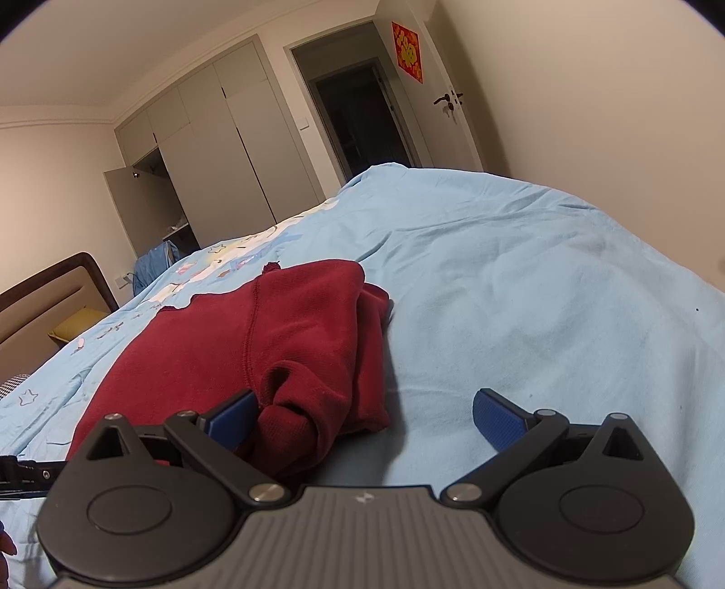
how far away is the spot at (194, 510) from the camera in this shot
Give it in metres.

0.05 meters

Is the gap between the camera and the spot at (334, 329) smaller than 0.1 meters?
A: No B: Yes

A

Which of the spot at (311, 153) and the spot at (361, 136) is at the front, depth-wise?
A: the spot at (311, 153) B: the spot at (361, 136)

A

Find the depth of the spot at (87, 258).
A: 0.84 meters B: 1.78 meters C: 1.22 meters

B

Along the viewing direction, how far away is the spot at (503, 55)?
A: 1.41 meters B: 0.65 meters

A

What is the depth value of the spot at (109, 399)?
A: 0.18 meters B: 0.27 meters C: 0.12 meters D: 0.08 meters

A

